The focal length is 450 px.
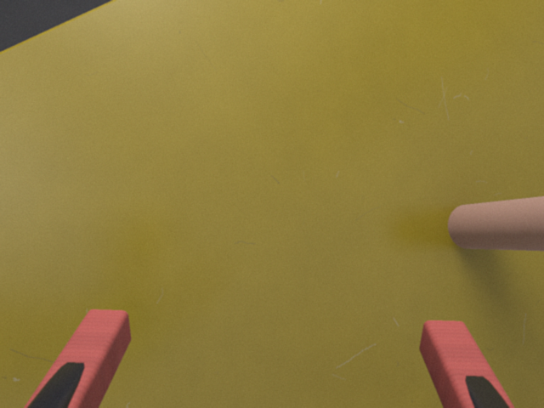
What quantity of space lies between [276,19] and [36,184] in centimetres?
16.7

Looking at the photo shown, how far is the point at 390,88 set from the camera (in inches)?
11.58

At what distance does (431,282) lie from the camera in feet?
0.956

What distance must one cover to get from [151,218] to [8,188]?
7.2 cm

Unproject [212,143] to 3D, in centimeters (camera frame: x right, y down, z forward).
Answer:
(-3.5, -3.5, 25.9)

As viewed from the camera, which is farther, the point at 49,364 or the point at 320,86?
the point at 320,86

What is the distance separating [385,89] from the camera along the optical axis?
0.961 feet

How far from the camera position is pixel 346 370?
27.1cm

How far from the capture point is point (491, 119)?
314mm

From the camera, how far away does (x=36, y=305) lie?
0.750ft

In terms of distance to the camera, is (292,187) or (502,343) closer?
(292,187)

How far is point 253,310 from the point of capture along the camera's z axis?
0.849ft

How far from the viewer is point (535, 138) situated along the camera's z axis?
323 millimetres

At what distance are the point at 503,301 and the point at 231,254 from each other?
19.0 centimetres

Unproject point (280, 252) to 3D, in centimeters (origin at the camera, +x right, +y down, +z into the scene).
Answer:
(0.5, 2.9, 26.6)

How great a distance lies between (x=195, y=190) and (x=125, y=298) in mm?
69

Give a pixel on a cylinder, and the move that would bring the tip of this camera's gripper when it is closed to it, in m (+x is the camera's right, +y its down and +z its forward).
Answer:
[499, 225], offset (0.128, -0.017, 0.150)

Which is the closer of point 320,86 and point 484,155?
point 320,86
